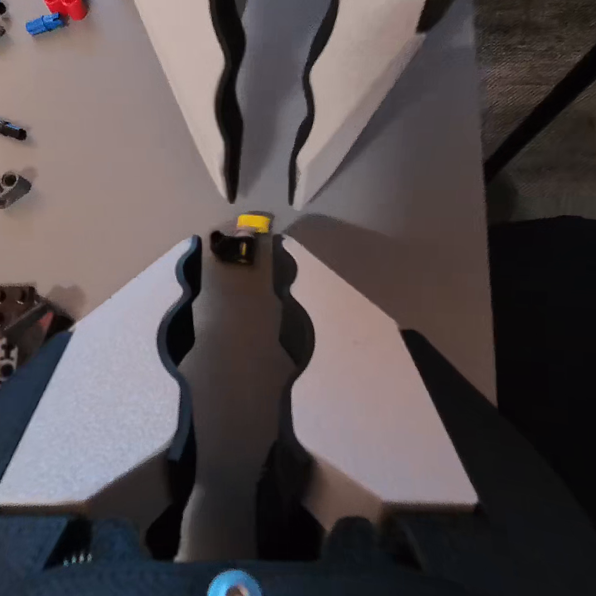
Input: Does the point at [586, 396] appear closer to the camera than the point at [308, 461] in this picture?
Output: No.
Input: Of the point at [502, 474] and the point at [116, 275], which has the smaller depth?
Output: Closer: the point at [502, 474]
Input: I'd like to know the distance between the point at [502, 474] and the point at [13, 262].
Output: Looks like 0.166 metres.
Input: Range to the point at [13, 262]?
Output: Roughly 0.156 metres from the viewpoint.
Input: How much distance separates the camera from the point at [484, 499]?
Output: It's roughly 0.068 metres from the lens.
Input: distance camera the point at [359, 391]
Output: I'd estimate 0.082 metres.
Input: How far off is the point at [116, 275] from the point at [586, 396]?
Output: That's roughly 0.222 metres.
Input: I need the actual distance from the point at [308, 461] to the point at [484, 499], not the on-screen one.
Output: About 0.025 metres apart.
